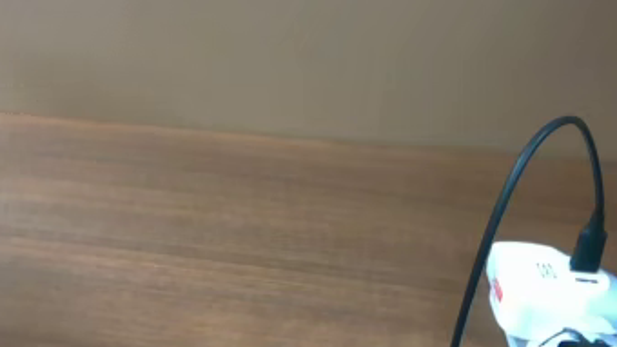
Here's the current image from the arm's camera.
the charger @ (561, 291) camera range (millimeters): 344
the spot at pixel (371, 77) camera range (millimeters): 618
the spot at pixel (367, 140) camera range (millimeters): 651
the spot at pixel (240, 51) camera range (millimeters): 610
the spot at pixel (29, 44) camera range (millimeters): 614
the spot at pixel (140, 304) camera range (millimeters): 387
